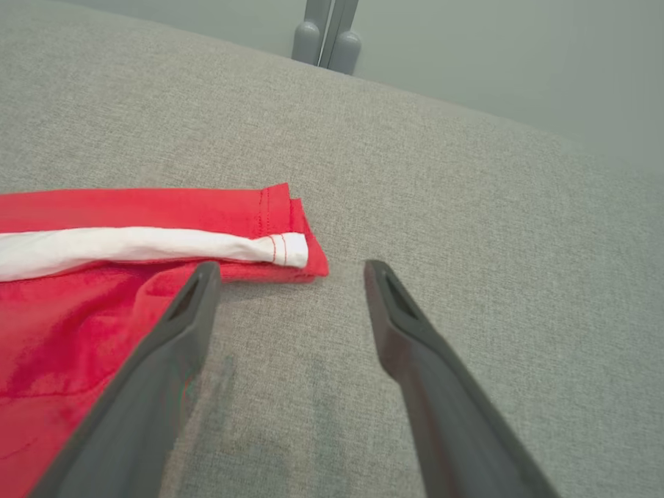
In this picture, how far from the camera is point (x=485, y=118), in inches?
14.1

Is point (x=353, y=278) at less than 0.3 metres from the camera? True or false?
true

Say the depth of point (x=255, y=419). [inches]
7.3

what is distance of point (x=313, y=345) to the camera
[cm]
20.9

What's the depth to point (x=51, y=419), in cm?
11.6

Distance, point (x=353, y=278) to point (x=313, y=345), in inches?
2.0

